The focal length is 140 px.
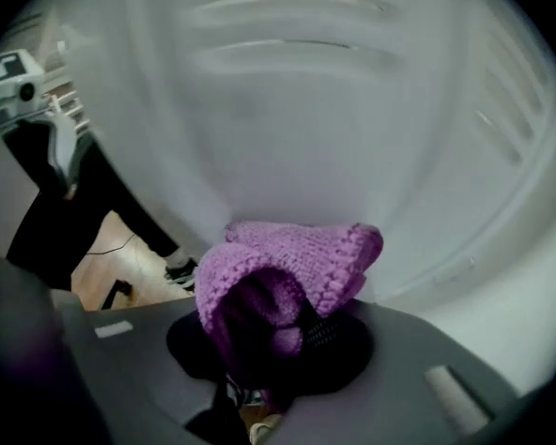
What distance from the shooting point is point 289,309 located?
0.270ft

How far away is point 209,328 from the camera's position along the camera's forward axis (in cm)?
5.7

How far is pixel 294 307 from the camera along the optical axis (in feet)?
0.27

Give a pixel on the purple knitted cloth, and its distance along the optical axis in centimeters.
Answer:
(285,283), 8.3 centimeters

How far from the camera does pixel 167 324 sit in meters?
0.05

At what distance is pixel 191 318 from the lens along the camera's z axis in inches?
2.20

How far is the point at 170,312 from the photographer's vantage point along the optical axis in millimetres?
55
